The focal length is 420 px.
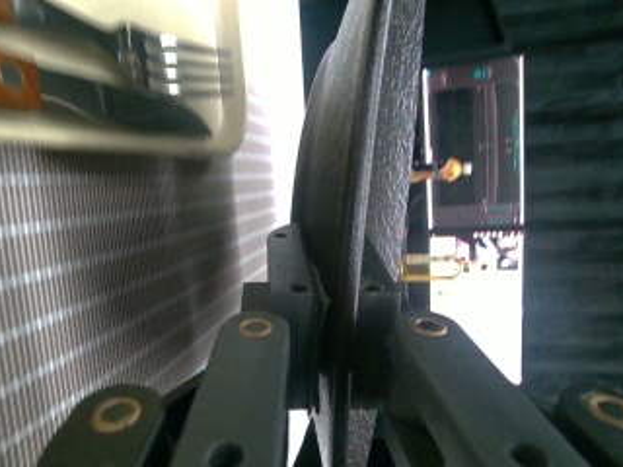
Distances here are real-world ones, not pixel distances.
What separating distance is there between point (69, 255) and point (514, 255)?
6.242ft

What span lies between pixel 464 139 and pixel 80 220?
171.0 centimetres

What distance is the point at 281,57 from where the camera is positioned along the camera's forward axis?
0.347 m

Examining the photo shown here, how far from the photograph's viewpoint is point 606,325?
196.4 centimetres

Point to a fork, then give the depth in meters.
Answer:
[148,59], 0.157 meters

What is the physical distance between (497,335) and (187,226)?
6.258 ft

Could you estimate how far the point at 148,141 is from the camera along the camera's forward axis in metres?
0.144

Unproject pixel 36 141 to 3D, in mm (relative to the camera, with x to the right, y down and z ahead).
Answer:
(-66, -22, 95)

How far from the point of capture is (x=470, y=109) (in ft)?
5.289

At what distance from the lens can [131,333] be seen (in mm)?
149

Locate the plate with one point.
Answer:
(357, 146)

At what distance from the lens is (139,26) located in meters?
0.152

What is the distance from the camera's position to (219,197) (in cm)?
22.5

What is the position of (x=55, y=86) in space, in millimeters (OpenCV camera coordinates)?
(-66, -38, 103)

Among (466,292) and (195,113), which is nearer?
(195,113)

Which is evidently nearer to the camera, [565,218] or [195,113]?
[195,113]

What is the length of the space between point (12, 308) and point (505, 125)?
1772 mm

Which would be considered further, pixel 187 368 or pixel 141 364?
pixel 187 368

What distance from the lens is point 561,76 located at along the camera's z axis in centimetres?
180.4
